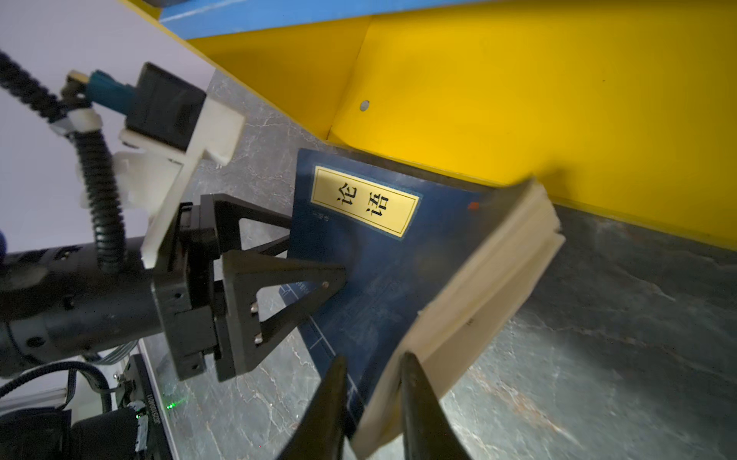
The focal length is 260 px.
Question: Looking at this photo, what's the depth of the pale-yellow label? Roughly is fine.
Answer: 7 inches

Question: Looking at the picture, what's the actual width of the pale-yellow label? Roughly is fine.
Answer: 1 inch

